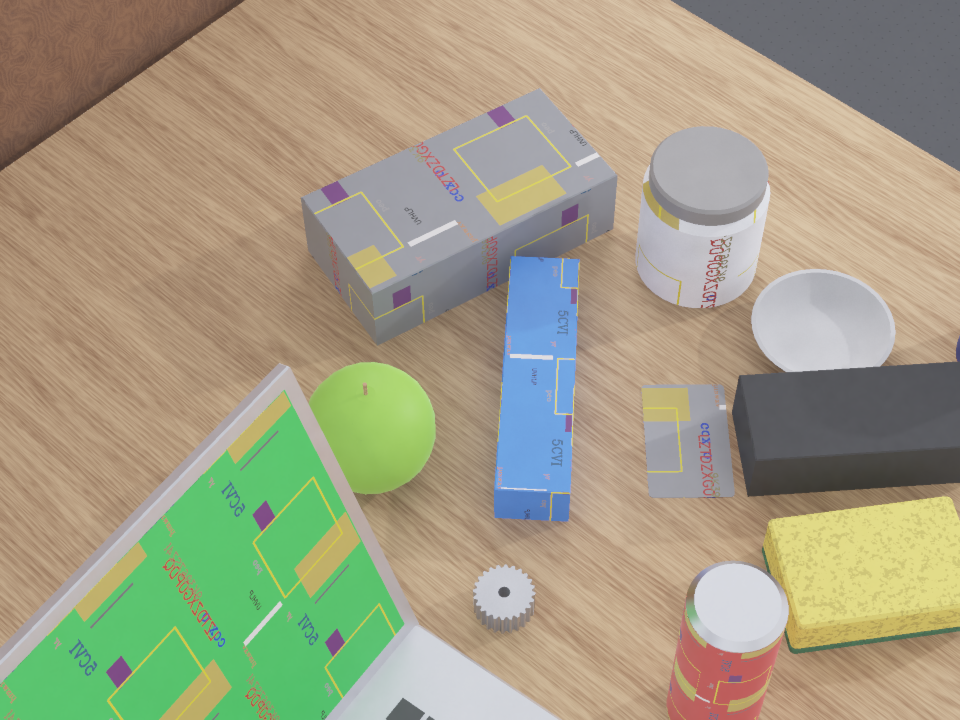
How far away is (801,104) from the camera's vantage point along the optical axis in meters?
1.273

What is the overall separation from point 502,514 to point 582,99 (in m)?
0.365

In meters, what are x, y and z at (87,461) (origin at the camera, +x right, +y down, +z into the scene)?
(-0.251, 0.065, 1.097)

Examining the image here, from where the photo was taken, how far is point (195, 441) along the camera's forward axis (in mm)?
1105

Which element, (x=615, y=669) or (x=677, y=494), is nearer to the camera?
(x=615, y=669)

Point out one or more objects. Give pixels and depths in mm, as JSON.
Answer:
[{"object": "box", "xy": [537, 390], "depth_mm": 1084}, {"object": "can", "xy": [727, 643], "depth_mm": 873}]

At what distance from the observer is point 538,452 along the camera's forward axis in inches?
41.60

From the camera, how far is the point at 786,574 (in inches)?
39.59

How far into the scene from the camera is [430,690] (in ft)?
3.248

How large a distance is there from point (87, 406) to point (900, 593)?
526 mm

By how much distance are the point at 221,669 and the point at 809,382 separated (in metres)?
0.413

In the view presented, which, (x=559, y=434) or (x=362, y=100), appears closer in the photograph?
(x=559, y=434)

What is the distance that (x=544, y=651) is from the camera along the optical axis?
1017mm

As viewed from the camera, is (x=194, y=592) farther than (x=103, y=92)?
No

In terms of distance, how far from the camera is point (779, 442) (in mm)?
1049

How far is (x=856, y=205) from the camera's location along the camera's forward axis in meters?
1.216

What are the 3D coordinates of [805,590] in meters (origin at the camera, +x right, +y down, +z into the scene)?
(0.189, 0.134, 0.999)

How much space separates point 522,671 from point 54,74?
570mm
